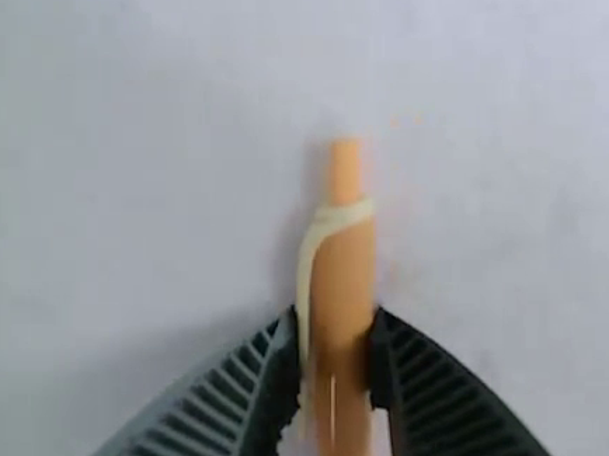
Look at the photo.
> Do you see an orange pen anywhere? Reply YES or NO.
YES
